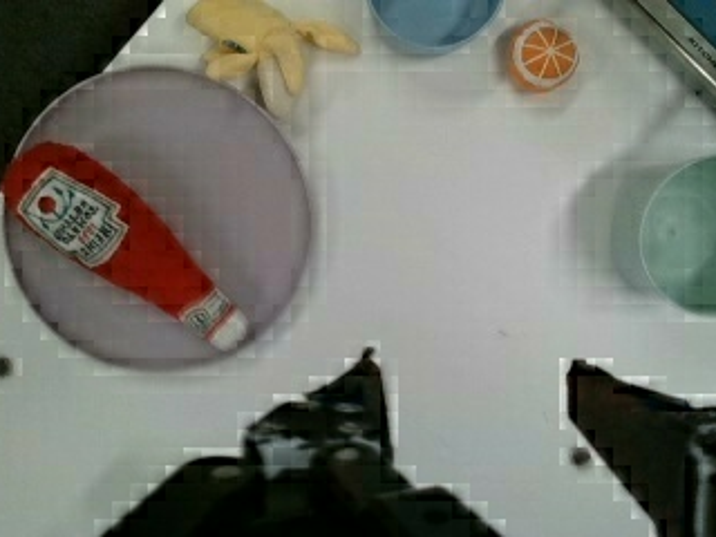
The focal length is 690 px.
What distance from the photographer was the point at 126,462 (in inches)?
22.63

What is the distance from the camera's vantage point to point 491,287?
0.587m

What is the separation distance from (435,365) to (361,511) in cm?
50.3

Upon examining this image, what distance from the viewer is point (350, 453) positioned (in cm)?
10.8

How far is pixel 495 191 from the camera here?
1.928ft

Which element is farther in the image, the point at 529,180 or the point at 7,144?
the point at 7,144

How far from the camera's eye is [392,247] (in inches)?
23.00

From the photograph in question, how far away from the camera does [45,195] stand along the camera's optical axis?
0.510 metres

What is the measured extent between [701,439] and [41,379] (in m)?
0.556

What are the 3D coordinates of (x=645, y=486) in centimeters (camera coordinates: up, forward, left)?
(-4.5, 14.6, -6.0)

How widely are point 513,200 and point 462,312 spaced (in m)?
0.105

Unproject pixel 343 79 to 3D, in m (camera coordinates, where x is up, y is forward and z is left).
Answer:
(0.160, 0.582, 0.012)

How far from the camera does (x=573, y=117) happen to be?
0.590 m

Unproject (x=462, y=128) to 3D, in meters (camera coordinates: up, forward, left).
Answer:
(0.119, 0.587, -0.088)

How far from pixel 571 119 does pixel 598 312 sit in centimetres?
16.5

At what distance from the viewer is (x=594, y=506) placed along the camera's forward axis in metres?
0.586

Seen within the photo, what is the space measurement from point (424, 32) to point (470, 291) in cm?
22.0

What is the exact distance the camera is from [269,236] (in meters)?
0.569

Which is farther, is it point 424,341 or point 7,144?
point 7,144

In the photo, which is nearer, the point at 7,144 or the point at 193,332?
the point at 193,332

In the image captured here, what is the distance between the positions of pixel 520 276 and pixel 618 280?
8.3 centimetres
